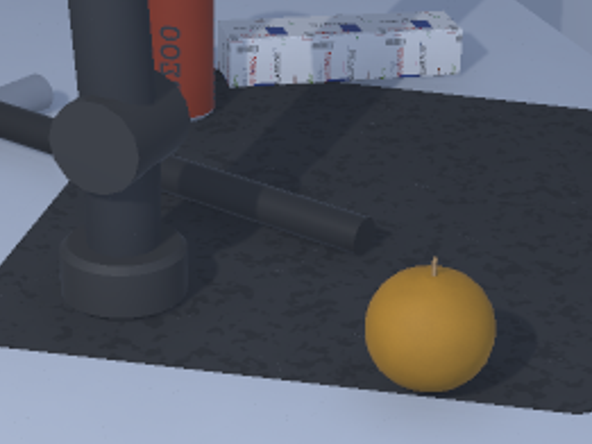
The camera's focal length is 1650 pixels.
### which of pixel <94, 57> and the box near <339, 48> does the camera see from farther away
The box near <339, 48>

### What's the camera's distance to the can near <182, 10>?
117.4 cm

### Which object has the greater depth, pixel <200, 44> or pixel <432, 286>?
Pixel <200, 44>

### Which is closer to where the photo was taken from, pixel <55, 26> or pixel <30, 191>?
Pixel <30, 191>

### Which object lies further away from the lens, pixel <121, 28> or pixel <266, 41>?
Pixel <266, 41>

